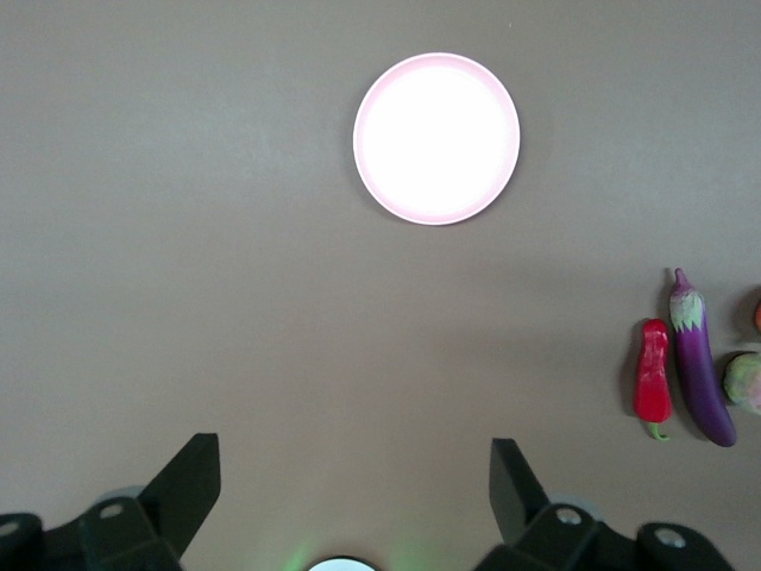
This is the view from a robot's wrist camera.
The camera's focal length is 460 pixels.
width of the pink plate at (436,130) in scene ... 199 mm
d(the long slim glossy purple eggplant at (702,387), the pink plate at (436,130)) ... 468 mm
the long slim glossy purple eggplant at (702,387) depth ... 583 mm
